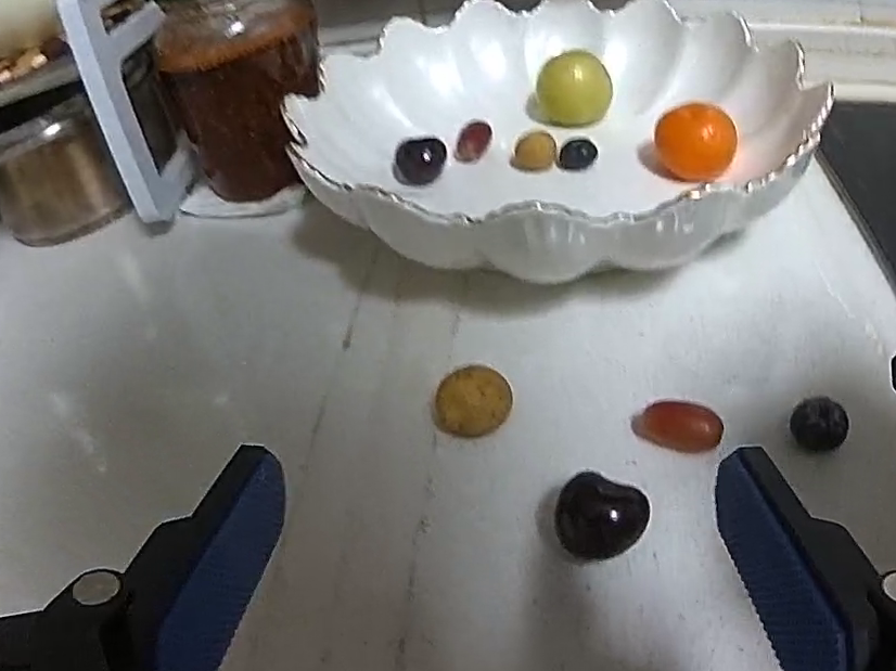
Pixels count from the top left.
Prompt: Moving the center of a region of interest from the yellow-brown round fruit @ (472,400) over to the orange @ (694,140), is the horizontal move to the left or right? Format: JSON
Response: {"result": "right"}

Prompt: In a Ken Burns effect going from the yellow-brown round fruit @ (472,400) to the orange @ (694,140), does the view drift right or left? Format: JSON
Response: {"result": "right"}

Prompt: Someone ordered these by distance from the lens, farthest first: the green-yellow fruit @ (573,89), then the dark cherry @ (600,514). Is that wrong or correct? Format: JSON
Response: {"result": "correct"}

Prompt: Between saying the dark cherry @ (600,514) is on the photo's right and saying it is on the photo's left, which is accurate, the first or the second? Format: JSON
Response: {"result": "the first"}

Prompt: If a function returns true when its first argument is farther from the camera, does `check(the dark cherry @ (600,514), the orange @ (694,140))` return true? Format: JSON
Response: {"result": "no"}

